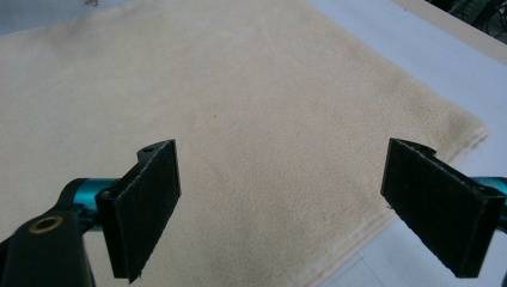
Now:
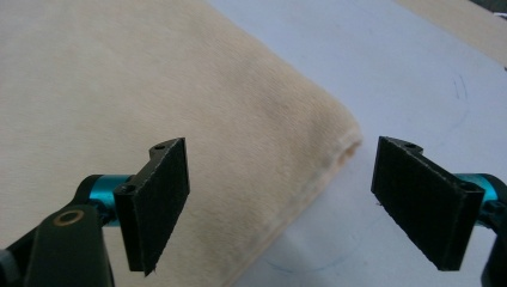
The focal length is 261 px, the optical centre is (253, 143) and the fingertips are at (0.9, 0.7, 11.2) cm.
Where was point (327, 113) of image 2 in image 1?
[460, 116]
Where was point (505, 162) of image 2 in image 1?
out of view
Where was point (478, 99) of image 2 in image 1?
out of view
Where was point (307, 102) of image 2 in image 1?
[445, 108]
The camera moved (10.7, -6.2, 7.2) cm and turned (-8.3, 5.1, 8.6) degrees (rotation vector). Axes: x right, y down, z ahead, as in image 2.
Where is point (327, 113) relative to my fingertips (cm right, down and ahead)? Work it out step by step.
Match in image 1: (460, 116)
Lens distortion: small
With the camera's turn undone = (460, 116) rotated by (8.3, -5.1, -8.6) degrees = (422, 52)
Disparity in x = 422 - 327 = 95 px
Pixels from centre = 422 - 253 = 169 px
Depth = (focal length * move right - pixels from centre * move ahead) / disparity = (261 * 10.7 - 169 * 7.2) / 95 = (2792.7 - 1216.8) / 95 = 1575.9 / 95 = 16.6 cm
Right of the camera = (x - centre x) * depth / focal length = (327 - 253) * 16.6 / 261 = 4.7 cm
Down from the camera = (y - centre y) * depth / focal length = (113 - 143) * 16.6 / 261 = -1.9 cm
Offset = (right, down, depth) - fingertips = (4.7, -1.9, 16.6) - (0.9, 0.7, 11.2) = (3.8, -2.6, 5.4) cm
If I closed now, would that point be between the fingertips? no
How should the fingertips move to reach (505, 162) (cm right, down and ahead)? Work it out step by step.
Match in image 1: out of view, so can't triangulate
Depth ~ 15.0 cm
Right of the camera = (x - centre x) * depth / focal length = (505 - 253) * 15.0 / 261 = 14.5 cm
Down from the camera = (y - centre y) * depth / focal length = (162 - 143) * 15.0 / 261 = 1.1 cm
Offset = (right, down, depth) - fingertips = (14.5, 1.1, 15.0) - (0.9, 0.7, 11.2) = (13.6, 0.4, 3.8) cm
If I closed now, would that point be between the fingertips? no
